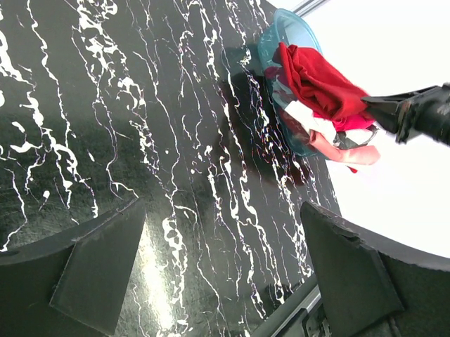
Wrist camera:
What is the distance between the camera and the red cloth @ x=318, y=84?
50.9 centimeters.

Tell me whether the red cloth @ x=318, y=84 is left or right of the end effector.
Right.

